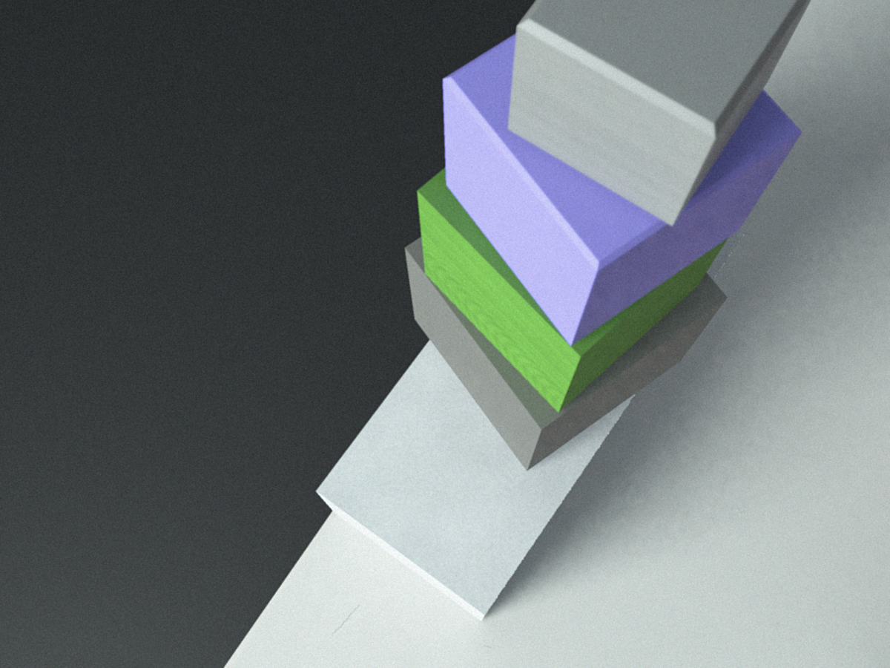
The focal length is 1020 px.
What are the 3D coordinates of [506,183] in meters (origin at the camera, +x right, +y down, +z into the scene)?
(0.009, -0.022, 0.153)

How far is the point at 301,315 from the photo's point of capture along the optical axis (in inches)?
40.30

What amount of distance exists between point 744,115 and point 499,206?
0.132 ft

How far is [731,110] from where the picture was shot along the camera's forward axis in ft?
0.39

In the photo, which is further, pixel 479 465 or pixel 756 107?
pixel 479 465

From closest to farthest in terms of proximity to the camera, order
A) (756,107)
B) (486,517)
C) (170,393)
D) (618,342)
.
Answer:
(756,107), (618,342), (486,517), (170,393)

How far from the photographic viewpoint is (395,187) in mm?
1064

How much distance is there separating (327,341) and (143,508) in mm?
235

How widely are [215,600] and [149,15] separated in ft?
2.09

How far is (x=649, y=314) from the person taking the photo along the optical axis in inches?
7.84

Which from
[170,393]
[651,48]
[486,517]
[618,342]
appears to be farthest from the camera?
[170,393]

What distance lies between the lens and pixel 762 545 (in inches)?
11.73

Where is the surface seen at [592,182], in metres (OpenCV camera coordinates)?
(0.021, -0.021, 0.144)

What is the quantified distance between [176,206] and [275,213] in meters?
0.10

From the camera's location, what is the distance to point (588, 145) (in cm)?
13.6

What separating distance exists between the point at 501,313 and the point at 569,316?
0.107ft

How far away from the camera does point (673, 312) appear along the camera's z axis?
221mm

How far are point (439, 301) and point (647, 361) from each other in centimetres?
4.8

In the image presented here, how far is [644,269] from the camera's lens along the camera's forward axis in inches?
6.27

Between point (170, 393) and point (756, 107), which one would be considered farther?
point (170, 393)

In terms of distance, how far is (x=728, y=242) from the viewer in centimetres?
28.0

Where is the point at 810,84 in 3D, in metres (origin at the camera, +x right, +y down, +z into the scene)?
(0.122, -0.084, 0.343)
